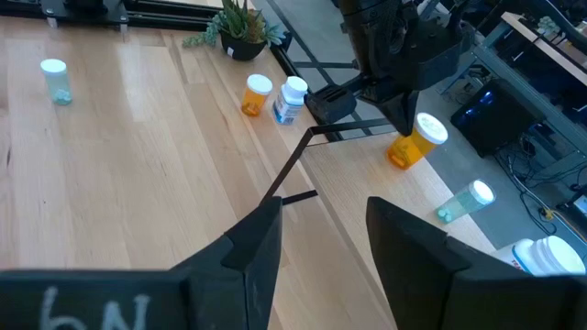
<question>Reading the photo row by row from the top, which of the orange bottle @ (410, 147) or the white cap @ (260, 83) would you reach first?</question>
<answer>The white cap.</answer>
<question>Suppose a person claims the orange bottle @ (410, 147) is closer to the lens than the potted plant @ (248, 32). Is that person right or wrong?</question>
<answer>Right.</answer>
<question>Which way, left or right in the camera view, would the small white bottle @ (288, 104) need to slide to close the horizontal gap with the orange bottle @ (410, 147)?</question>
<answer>Right.</answer>
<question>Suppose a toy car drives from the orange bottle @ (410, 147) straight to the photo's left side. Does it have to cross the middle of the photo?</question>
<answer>Yes.</answer>
